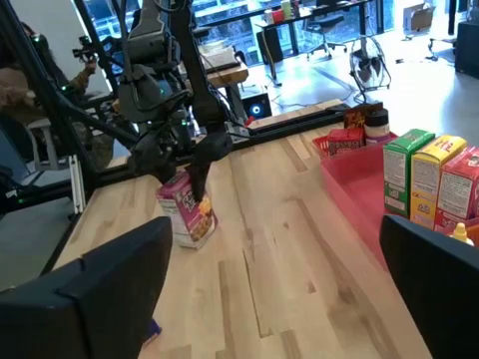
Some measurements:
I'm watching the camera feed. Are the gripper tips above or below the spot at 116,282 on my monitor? In the frame, the gripper tips are above the spot at 116,282.
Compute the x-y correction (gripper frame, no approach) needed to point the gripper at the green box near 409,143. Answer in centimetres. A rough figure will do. Move 22 cm to the right and 6 cm down.
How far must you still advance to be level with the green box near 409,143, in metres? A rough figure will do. About 0.37 m along the axis.
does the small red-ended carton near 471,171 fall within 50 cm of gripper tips Yep
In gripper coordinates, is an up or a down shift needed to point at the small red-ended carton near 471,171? Move down.
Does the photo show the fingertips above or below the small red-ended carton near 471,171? In the photo, the fingertips are below the small red-ended carton near 471,171.
